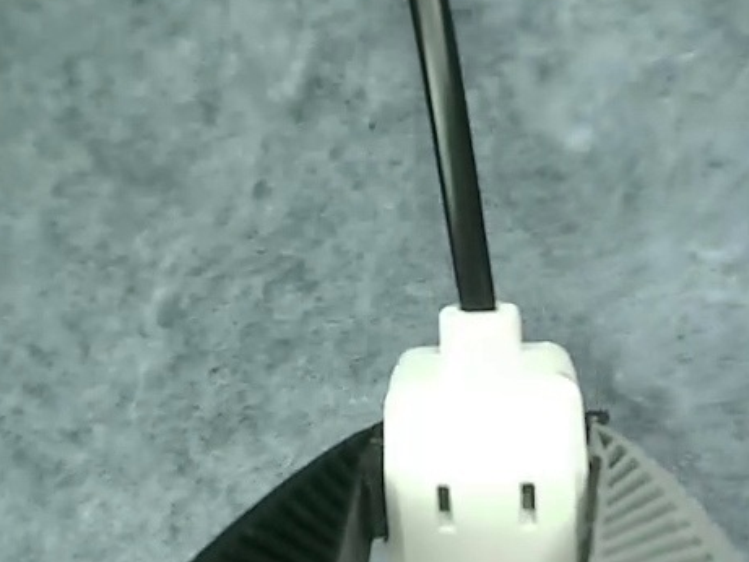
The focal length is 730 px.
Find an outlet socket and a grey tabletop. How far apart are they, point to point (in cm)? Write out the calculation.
Outlet socket: at (486, 518), depth: about 10.9 cm
Grey tabletop: at (116, 194), depth: about 12.2 cm
Difference across the image: about 7.9 cm
Depth difference = 12.2 - 10.9 = 1.3 cm
Total distance = sqrt(difference across the image^2 + depth difference^2) = sqrt(7.9^2 + 1.3^2) = 8.0 cm
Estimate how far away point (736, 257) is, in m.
0.12
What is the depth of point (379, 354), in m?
0.13
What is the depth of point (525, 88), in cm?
11.0
